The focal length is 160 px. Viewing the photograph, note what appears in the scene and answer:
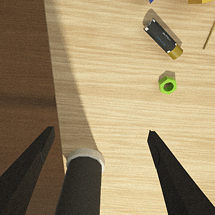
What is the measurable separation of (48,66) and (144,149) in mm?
951

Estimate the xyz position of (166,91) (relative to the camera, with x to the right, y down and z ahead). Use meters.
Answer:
(0.100, -0.027, 0.274)

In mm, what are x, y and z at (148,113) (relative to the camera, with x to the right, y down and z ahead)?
(78, 11, 313)

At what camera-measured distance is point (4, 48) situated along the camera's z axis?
1038 millimetres

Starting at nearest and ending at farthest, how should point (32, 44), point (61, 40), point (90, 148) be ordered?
point (61, 40), point (90, 148), point (32, 44)

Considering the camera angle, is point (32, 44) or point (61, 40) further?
point (32, 44)

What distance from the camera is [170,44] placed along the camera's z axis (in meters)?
0.229

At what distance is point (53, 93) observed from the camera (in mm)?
1202

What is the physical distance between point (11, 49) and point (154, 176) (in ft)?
3.647

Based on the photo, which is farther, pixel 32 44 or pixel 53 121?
pixel 53 121

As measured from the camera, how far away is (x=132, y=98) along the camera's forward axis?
0.974 feet

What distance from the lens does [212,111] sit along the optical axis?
1.009ft

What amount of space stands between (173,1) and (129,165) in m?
0.335

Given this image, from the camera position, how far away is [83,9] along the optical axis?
22.4 centimetres

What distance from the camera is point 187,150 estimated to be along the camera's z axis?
14.31 inches

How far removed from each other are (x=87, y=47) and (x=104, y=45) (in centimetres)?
2.8

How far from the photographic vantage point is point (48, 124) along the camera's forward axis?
1360mm

